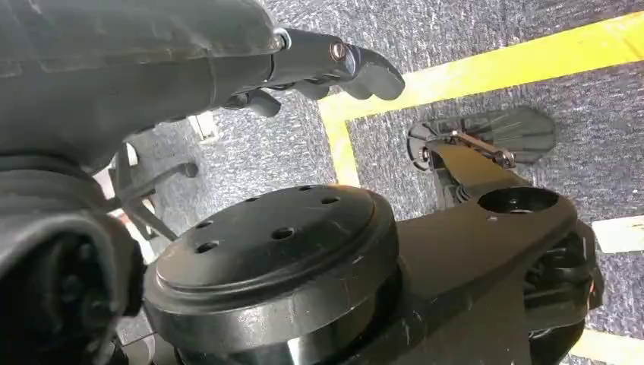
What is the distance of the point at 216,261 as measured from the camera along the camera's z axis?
11.8cm

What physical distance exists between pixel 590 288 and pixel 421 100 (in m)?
0.353

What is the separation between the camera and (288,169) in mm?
610

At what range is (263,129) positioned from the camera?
24.39 inches

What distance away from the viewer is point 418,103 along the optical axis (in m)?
0.471

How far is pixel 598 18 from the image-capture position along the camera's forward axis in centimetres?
36.3

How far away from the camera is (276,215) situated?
14.1 cm

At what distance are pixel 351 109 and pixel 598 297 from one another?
0.413 metres

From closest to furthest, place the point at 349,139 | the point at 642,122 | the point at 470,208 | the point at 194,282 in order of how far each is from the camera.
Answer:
1. the point at 194,282
2. the point at 470,208
3. the point at 642,122
4. the point at 349,139

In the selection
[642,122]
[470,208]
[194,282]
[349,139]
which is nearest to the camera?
[194,282]

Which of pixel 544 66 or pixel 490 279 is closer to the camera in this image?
pixel 490 279

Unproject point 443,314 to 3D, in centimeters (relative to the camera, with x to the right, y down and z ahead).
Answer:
(4.7, 4.9, 12.5)

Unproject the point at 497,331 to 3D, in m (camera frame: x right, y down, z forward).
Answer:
(0.075, 0.063, 0.140)

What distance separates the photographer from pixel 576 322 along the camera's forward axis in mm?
155

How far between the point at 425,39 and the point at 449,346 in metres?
0.426

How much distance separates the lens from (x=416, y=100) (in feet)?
1.548

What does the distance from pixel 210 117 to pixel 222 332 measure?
0.634 meters

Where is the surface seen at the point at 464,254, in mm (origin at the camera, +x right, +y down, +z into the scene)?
(66, 32, 151)

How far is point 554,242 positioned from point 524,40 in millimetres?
343

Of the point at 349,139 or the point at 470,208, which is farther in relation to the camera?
the point at 349,139

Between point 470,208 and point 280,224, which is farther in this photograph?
point 470,208

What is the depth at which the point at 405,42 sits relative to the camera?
18.23 inches

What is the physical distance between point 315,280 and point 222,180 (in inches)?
24.68
